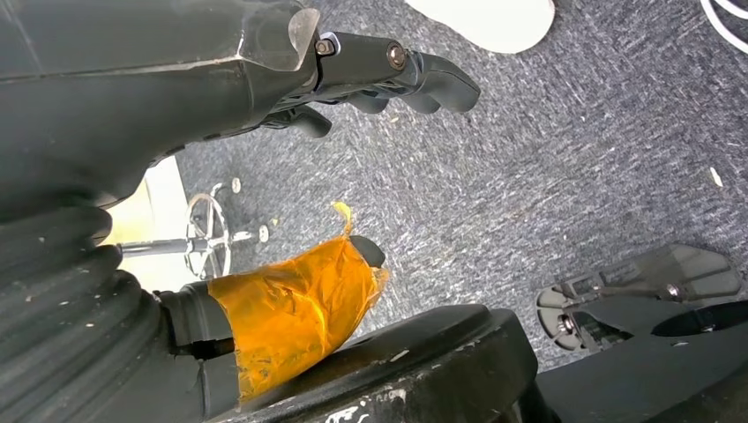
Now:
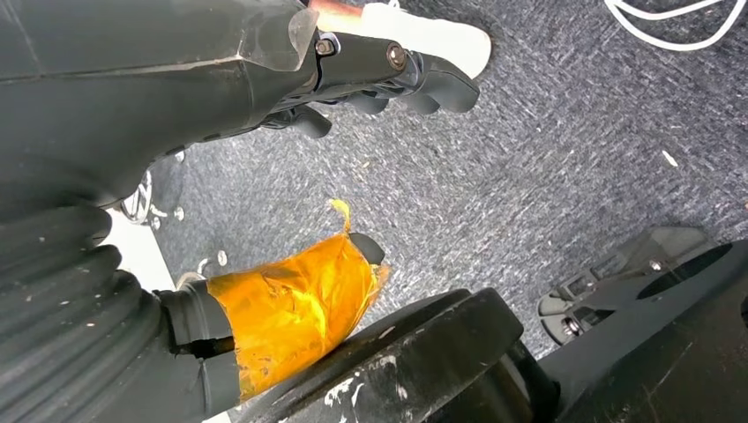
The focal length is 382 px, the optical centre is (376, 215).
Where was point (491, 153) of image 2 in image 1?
[527, 134]
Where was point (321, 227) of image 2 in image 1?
[338, 174]
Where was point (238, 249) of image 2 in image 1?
[253, 180]
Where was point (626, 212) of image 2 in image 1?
[653, 223]
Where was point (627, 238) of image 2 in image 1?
[646, 249]
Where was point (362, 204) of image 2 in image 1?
[383, 160]
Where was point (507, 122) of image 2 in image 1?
[551, 104]
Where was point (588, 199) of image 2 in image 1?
[616, 202]
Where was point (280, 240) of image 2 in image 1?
[296, 179]
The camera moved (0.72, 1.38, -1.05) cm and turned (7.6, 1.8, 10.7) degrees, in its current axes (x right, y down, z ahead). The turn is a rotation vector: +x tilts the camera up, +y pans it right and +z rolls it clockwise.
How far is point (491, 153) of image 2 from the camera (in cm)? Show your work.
Same point in image 1: (527, 134)
Lens distortion: small
Without the rotation = (527, 134) rotated by (-7.6, -1.8, -10.7) degrees = (498, 162)
Disparity in y = 162 - 153 = 9 px, too small to triangulate
Depth by eye ≈ 62.7 cm
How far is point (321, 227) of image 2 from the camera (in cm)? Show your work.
Same point in image 1: (338, 174)
Lens distortion: small
Without the rotation = (338, 174) rotated by (-7.6, -1.8, -10.7) degrees = (324, 233)
Disparity in y = 233 - 227 = 6 px, too small to triangulate
Depth by eye ≈ 87.6 cm
